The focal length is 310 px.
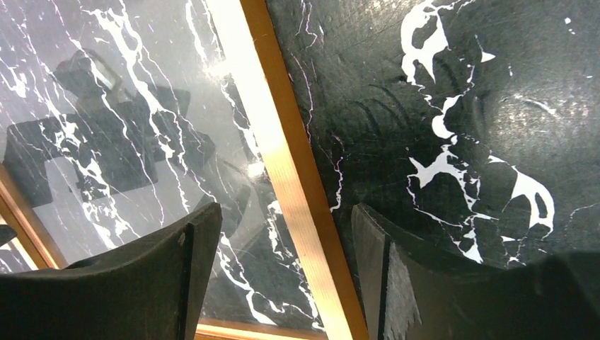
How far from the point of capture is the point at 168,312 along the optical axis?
89 mm

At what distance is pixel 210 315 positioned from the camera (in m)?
0.254

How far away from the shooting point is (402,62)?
118 millimetres

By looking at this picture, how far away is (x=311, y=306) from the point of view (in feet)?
0.645

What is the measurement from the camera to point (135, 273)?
0.071 metres

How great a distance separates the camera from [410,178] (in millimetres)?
135

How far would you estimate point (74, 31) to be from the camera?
0.183 metres

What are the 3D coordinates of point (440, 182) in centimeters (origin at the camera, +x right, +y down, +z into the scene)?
(6.0, 0.4, 13.1)

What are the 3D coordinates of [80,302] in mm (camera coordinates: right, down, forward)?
(-39, 23, 53)

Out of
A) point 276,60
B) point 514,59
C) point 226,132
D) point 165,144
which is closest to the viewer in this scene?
point 514,59

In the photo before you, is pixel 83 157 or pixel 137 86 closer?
pixel 137 86

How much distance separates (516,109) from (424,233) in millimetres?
65

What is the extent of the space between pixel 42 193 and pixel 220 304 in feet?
0.678

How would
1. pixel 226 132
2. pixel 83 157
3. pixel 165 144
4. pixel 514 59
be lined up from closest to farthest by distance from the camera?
1. pixel 514 59
2. pixel 226 132
3. pixel 165 144
4. pixel 83 157

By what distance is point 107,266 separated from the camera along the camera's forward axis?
0.071 metres

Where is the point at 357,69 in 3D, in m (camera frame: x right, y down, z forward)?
(0.023, -0.042, 0.126)

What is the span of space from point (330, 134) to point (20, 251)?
0.407 metres

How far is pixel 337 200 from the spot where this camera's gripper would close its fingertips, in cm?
2.8

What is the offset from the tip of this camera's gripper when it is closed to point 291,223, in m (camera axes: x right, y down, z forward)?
(0.003, 0.008, 0.009)

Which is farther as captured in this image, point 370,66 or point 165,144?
point 165,144

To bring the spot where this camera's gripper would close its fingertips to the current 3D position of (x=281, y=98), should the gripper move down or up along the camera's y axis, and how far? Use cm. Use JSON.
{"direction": "up", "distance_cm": 5.1}

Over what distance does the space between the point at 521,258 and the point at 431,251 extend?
0.075 m

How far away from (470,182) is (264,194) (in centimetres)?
10.2

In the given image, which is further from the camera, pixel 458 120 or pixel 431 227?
pixel 431 227

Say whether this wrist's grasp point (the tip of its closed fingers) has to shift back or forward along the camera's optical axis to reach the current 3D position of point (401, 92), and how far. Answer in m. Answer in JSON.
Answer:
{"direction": "back", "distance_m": 0.027}

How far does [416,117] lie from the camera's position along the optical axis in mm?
124

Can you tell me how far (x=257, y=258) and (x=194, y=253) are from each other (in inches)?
3.69
